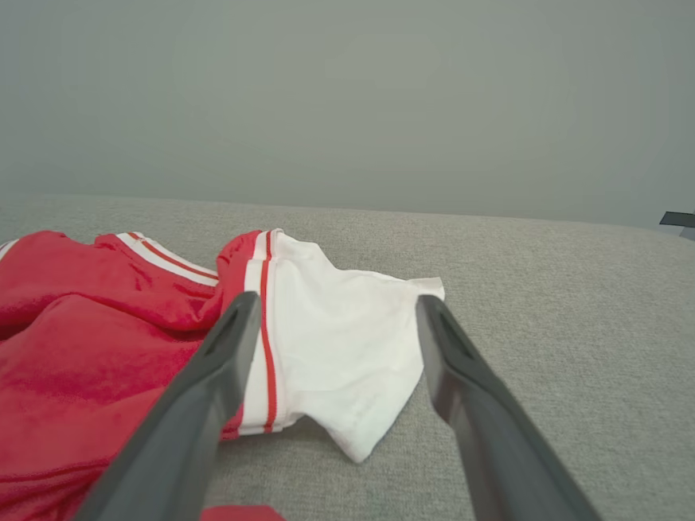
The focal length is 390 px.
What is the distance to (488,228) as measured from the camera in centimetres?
35.2

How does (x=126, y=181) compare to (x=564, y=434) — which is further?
(x=126, y=181)

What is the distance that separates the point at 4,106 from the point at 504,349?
74.8cm

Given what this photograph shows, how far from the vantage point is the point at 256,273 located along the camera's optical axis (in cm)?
22.6

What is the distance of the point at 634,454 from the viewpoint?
175mm

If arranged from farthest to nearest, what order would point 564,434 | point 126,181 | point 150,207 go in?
point 126,181 → point 150,207 → point 564,434

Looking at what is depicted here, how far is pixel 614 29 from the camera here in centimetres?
41.9

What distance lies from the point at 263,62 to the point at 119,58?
0.20 m

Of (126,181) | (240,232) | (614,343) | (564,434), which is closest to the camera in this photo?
(564,434)

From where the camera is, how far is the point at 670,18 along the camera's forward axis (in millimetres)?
407

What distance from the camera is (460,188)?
545mm

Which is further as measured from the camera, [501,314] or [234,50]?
[234,50]

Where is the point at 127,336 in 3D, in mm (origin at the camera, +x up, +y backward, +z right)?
(-33, -163, -96)

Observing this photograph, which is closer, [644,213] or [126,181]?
[644,213]

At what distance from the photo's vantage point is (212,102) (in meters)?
0.51

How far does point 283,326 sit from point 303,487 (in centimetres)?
7.8

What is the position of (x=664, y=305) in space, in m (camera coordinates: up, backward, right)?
(-0.030, -0.269, 0.212)

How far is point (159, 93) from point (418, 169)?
36.4cm

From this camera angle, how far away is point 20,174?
621mm

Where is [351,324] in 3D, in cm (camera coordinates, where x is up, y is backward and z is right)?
(-3.6, -22.0, 0.2)

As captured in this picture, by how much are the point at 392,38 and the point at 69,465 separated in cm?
48.1

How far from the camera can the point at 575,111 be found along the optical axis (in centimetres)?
47.3

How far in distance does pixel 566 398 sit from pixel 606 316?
0.08m
